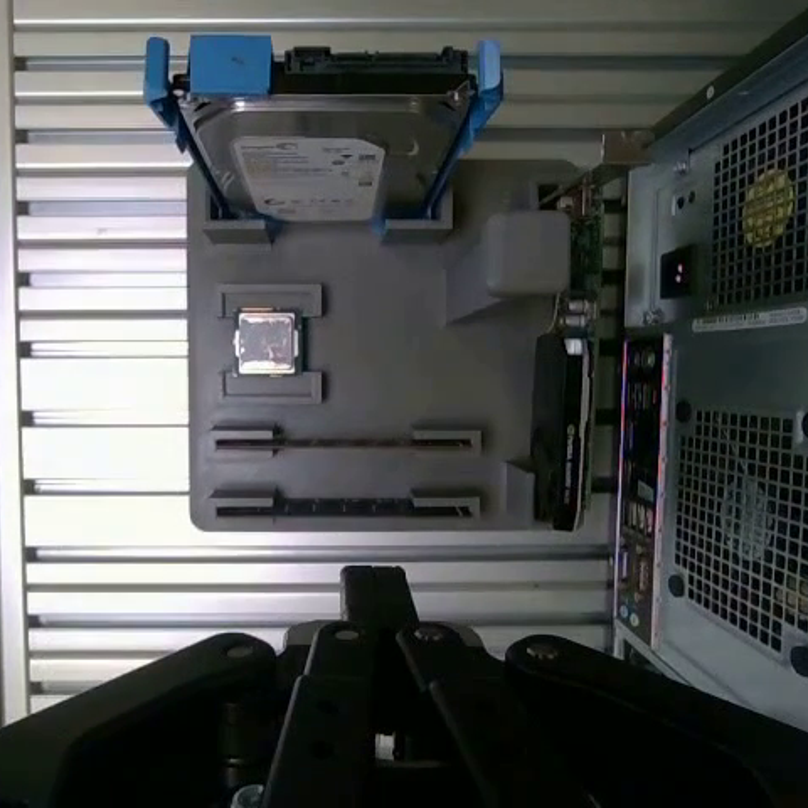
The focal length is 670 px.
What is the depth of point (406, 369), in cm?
36.6
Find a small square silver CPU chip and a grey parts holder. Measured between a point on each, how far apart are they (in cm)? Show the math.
Small square silver CPU chip: pixel (266, 335), depth ≈ 35.4 cm
Grey parts holder: pixel (401, 428), depth ≈ 36.7 cm
Difference in the image plane ≈ 8.8 cm
Depth difference = 36.7 − 35.4 = 1.3 cm
Straight-line distance = √(difference in the image plane² + depth difference²) = √(8.8² + 1.3²) = 8.9 cm
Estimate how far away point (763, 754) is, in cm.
8.1
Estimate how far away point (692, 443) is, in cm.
30.1
